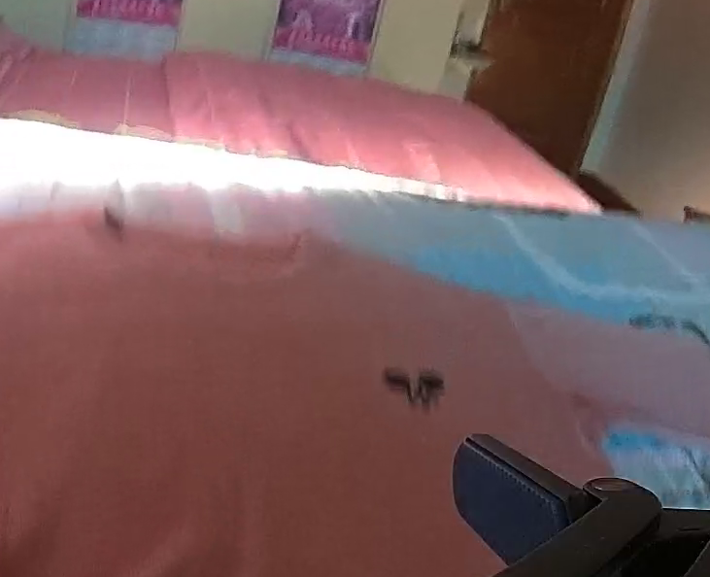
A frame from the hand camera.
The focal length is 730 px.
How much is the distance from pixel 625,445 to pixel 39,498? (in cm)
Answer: 40.6
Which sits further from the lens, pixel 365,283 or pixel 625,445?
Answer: pixel 365,283
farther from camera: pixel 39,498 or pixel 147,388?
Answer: pixel 147,388
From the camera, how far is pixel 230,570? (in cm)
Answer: 32.7
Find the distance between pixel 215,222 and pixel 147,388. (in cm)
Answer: 24.2
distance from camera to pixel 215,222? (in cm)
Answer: 63.2
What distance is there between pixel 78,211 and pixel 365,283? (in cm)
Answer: 24.9
